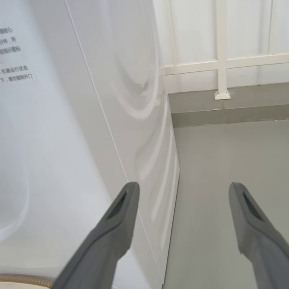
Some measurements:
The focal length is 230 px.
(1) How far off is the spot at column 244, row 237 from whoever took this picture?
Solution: 7.7cm
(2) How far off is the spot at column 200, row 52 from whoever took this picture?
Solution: 112.0cm
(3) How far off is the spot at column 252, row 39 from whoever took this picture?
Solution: 104.4cm
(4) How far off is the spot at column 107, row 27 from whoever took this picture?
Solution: 29.2cm
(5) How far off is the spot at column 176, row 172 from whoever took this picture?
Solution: 72.3cm
